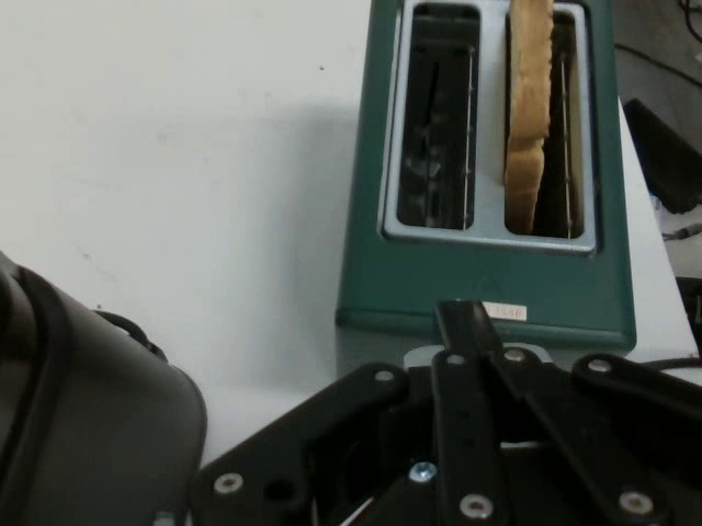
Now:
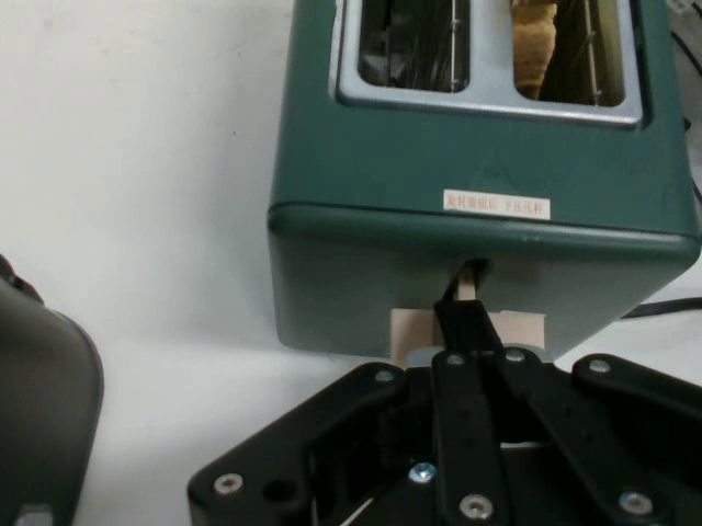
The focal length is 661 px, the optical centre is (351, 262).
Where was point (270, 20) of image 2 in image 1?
[334, 129]
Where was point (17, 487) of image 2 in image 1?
[158, 498]
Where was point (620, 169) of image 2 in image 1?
[578, 284]
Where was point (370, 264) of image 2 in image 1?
[405, 347]
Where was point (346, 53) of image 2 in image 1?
[389, 203]
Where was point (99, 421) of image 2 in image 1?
[205, 450]
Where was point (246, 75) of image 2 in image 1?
[315, 175]
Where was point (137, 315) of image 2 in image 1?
[233, 368]
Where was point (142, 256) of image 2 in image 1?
[236, 322]
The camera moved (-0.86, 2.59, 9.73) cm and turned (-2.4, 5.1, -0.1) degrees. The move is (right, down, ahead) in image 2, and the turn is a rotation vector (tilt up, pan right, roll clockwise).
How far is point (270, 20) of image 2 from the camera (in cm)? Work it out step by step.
Match in image 1: (334, 129)
Lens distortion: small
With the camera's turn undone = (334, 129) rotated by (2.4, -5.1, 0.1) degrees = (275, 99)
Parallax in y = 99 - 20 = 79 px
Pixels from centre = 99 - 262 = -163 px
Depth = (focal length · move down - pixels from centre · move ahead) / parallax = (661 · 2.59 - (-163) · 9.73) / 79 = (1711.99 - (-1585.99)) / 79 = 3297.98 / 79 = 41.7 cm
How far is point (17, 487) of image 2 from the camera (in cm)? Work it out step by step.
Match in image 1: (158, 498)
Lens distortion: small
With the camera's turn undone = (158, 498) rotated by (2.4, -5.1, 0.1) degrees = (95, 473)
Parallax in x = 95 - 17 = 78 px
Pixels from centre = 95 - 351 = -256 px
Depth = (focal length · move right - pixels from centre · move ahead) / parallax = (661 · (-0.86) - (-256) · 9.73) / 78 = (-568.46 - (-2490.88)) / 78 = 1922.42 / 78 = 24.6 cm
